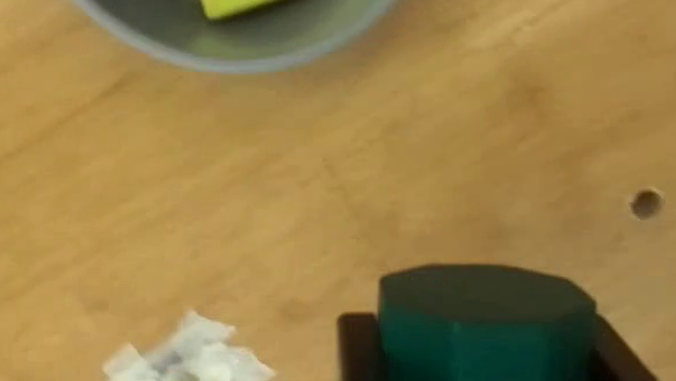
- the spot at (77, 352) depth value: 25.6 centimetres.
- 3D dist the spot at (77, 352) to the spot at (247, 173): 7.7 centimetres.
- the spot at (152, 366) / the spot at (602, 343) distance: 15.5 centimetres.
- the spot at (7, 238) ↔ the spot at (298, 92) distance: 9.4 centimetres.
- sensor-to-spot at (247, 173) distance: 24.7 centimetres.
